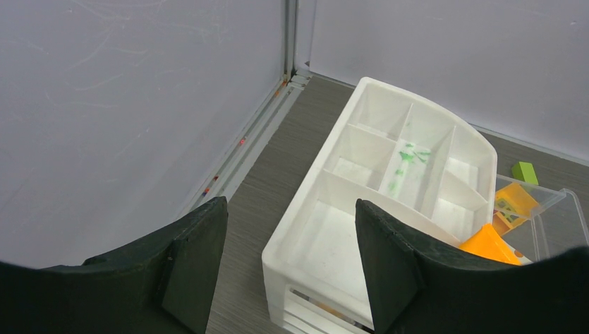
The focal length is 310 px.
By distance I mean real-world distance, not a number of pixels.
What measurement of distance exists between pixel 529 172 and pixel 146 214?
681mm

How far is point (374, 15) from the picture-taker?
23.69 inches

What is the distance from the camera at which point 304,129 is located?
2.094ft

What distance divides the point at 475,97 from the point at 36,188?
0.741 meters

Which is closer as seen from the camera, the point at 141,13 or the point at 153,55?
the point at 141,13

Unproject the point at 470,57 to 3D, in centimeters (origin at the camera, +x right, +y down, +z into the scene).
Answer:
(33.9, -21.1, 58.4)

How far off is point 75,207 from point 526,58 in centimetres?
73.9

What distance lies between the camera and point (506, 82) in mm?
589

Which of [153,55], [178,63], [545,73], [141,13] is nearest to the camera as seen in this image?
[141,13]

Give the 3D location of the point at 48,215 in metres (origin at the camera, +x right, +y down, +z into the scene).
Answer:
(-0.260, 0.051, 0.319)

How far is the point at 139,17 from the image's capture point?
331mm

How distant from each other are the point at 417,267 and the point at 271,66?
0.676 metres

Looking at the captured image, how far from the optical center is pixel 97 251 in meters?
0.403

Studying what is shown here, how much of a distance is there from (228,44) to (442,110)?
1.173 ft

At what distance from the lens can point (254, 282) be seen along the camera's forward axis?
459 millimetres

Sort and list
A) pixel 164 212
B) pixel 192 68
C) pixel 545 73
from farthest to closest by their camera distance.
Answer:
pixel 545 73 > pixel 164 212 > pixel 192 68

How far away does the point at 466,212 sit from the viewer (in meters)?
0.309

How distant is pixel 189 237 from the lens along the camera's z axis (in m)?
0.096

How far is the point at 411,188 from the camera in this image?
31.8cm

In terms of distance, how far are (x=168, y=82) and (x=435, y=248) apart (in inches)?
16.25

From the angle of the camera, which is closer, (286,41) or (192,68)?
(192,68)

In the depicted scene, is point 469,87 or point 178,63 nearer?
point 178,63

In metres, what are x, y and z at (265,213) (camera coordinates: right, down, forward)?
(-0.050, 0.080, 0.525)
